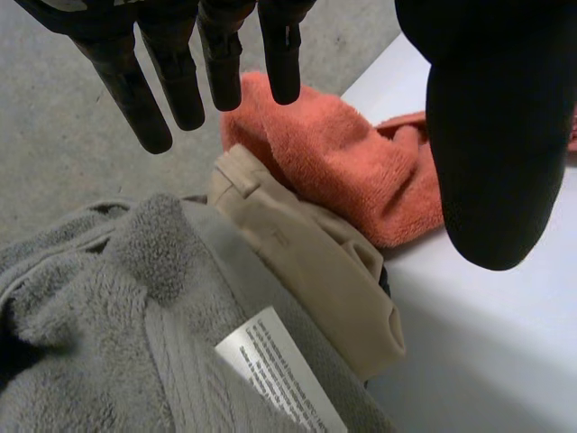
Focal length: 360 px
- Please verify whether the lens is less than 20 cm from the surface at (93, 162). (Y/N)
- N
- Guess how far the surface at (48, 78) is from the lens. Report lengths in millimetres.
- Around 479 mm
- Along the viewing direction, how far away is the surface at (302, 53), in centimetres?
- Around 62.6 cm
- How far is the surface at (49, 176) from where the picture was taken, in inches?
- Around 19.4 in
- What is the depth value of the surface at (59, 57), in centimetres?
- Around 48.1 cm
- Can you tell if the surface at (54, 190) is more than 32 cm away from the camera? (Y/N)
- Y
